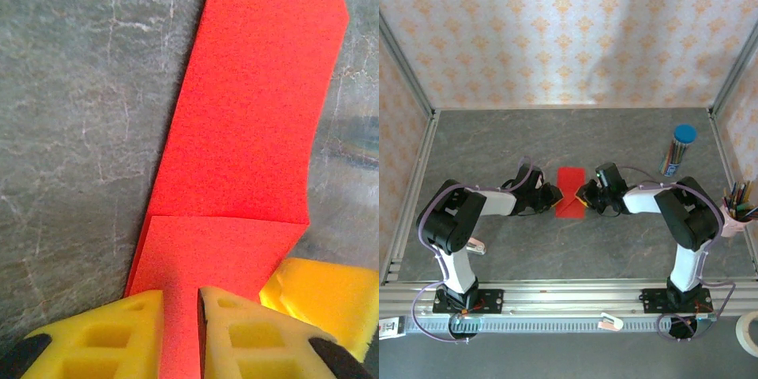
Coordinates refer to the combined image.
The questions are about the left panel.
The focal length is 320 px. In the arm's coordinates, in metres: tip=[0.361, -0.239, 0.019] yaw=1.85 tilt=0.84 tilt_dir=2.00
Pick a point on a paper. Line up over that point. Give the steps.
Paper: at (249, 130)
Where the gripper would land: (165, 296)
Error right in the picture ≈ 0.042 m
Error up in the picture ≈ 0.046 m
Picture right, in the arm's axes = (cos(yaw), sin(yaw)) = (cos(1.85), sin(1.85)) = (-0.276, 0.961)
Picture up, in the arm's axes = (-sin(yaw), cos(yaw)) = (-0.961, -0.276)
Move = error right × picture right + error up × picture up = 0.042 × (-0.276, 0.961) + 0.046 × (-0.961, -0.276) = (-0.056, 0.028) m
Target = tip + move = (0.361, -0.239) + (-0.056, 0.028) = (0.305, -0.211) m
Distance to move = √((-0.056)² + 0.028²) = 0.063 m
Lined up before the move (within 0.02 m)? 0.063 ≥ 0.02, so no
